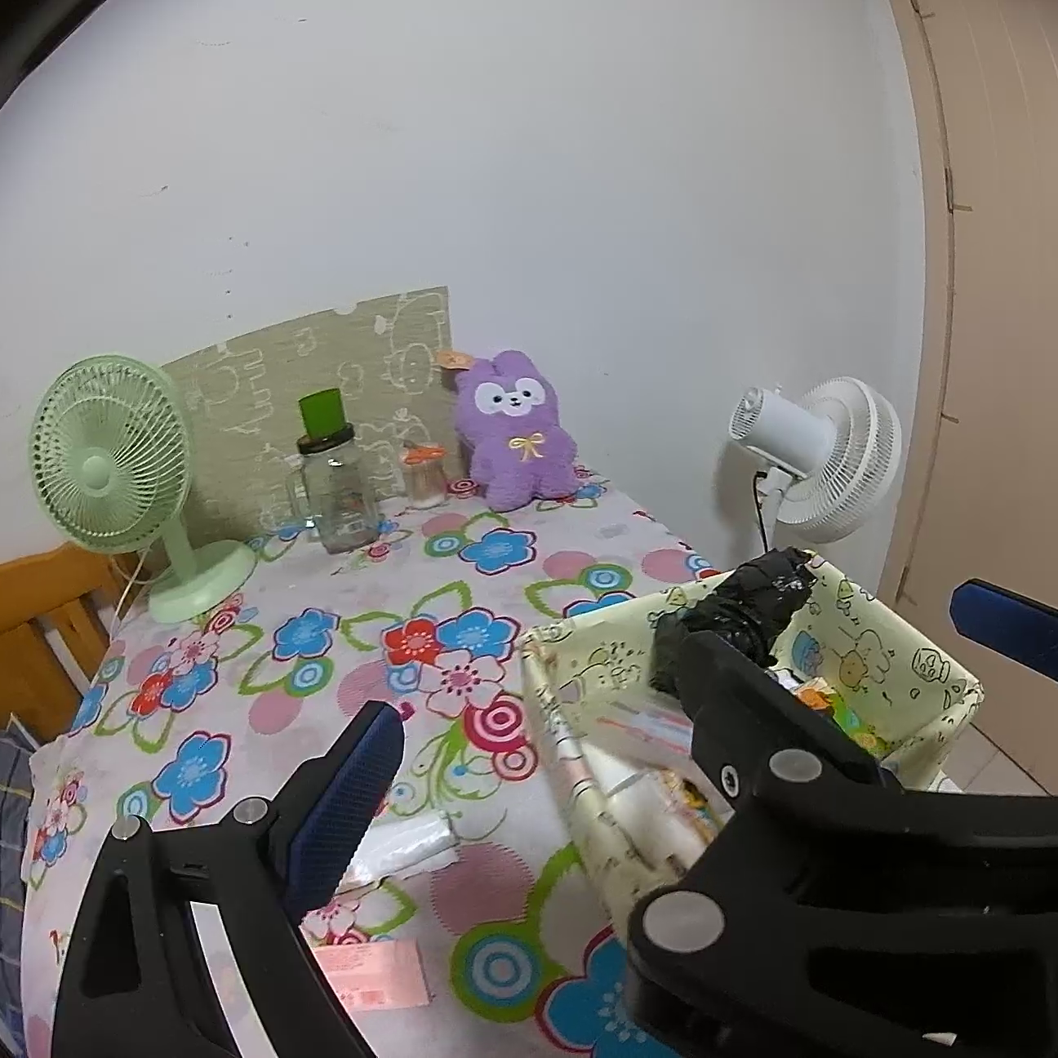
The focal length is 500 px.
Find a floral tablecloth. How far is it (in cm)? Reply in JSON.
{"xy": [457, 569], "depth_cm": 50.7}
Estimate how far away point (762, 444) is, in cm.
73.0
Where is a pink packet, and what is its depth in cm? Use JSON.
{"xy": [376, 972], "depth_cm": 17.3}
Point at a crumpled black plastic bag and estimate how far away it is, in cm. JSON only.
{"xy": [755, 597], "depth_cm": 26.1}
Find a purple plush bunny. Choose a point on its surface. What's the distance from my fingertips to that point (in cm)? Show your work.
Where the fingertips would meet: at (592, 698), depth ≈ 13.1 cm
Purple plush bunny: at (514, 445), depth ≈ 59.7 cm
Ahead = object depth − fingertip depth = 59.7 − 13.1 = 46.6 cm
Right of the fingertips ≈ -9.6 cm
Down from the fingertips ≈ -18.4 cm
Distance = √(ahead² + right² + down²) = √(46.6² + (-9.6)² + (-18.4)²) = 51.0 cm
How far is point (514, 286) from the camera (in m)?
0.623
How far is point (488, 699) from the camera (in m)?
0.352
